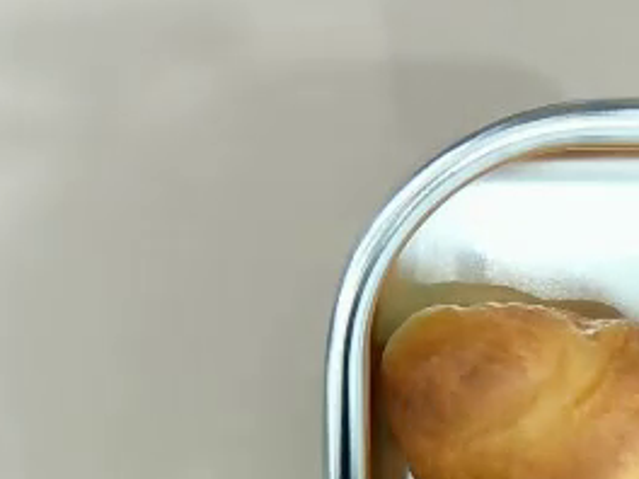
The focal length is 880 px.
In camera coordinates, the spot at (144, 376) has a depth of 0.313 m.
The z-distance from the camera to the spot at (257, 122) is 0.299 m.
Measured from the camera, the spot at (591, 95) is 0.293 m away.
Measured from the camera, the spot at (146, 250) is 0.306 m away.
